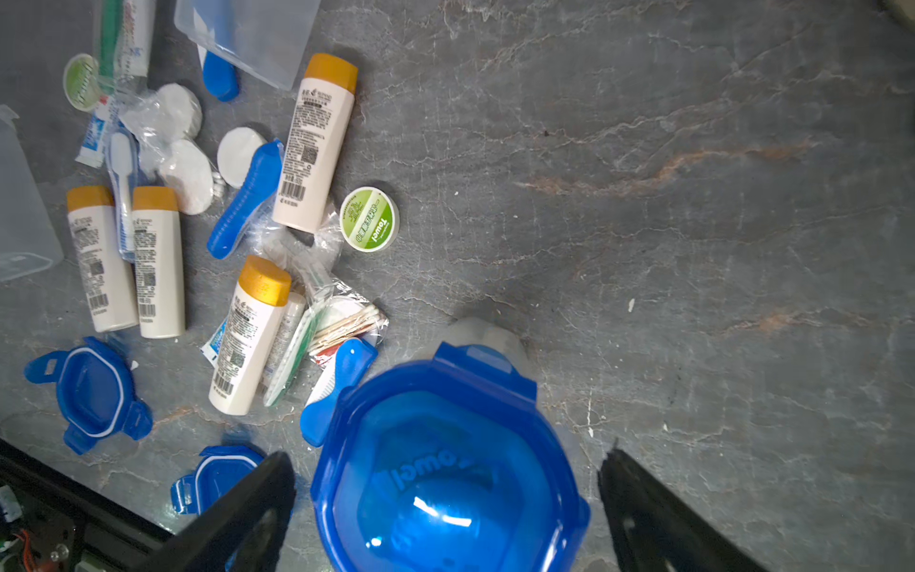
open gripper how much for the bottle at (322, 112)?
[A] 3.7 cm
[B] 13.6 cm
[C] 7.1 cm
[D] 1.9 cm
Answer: A
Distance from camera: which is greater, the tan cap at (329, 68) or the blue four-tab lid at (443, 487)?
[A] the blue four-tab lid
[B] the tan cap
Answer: B
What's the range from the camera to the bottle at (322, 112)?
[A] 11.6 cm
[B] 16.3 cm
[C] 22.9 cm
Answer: C
